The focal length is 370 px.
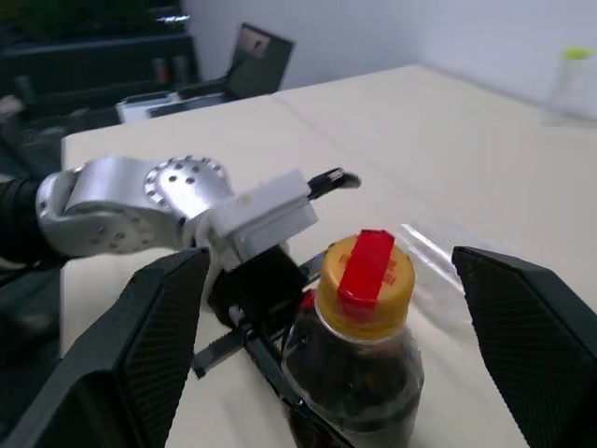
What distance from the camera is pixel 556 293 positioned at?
0.227ft

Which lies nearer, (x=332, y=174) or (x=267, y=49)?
(x=332, y=174)

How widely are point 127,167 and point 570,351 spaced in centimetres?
25.2

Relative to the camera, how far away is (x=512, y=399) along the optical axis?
0.249 feet

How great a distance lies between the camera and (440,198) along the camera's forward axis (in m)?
0.43

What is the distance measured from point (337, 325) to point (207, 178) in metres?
0.16

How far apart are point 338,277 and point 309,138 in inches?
19.21

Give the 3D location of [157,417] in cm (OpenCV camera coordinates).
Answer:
(-2.5, 3.6, 6.7)

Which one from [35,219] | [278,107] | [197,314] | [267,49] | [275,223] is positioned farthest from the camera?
[267,49]

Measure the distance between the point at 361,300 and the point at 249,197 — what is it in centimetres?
9.2

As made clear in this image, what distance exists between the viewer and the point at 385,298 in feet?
0.33

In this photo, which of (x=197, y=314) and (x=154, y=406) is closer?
(x=154, y=406)

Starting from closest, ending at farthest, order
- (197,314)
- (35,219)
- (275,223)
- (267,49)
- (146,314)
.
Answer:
1. (146,314)
2. (197,314)
3. (275,223)
4. (35,219)
5. (267,49)

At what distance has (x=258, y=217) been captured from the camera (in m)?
0.17

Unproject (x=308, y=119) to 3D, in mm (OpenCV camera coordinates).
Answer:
(27, -182, 633)

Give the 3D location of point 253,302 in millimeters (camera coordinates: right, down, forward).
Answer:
(-22, 45, 210)

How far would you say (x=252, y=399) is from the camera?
24.7 centimetres

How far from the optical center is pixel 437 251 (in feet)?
1.18

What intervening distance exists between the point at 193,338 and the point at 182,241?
0.498ft

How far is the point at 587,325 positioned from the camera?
62 millimetres

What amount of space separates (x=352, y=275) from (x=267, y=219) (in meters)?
0.08

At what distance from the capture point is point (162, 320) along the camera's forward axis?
0.07m
